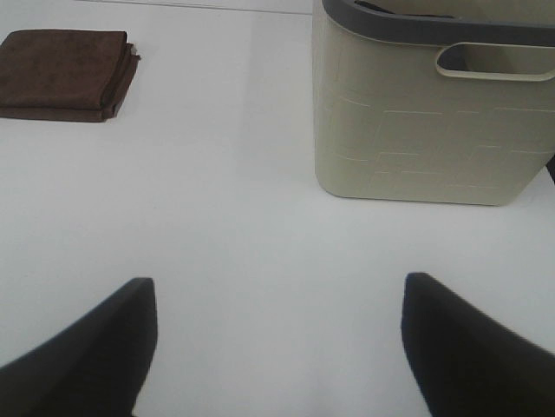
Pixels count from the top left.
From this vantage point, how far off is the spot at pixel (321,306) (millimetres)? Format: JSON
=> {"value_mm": 378}
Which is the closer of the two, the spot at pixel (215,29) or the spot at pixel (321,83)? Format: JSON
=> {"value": "spot at pixel (321,83)"}
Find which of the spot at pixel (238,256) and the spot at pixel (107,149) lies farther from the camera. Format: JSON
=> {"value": "spot at pixel (107,149)"}
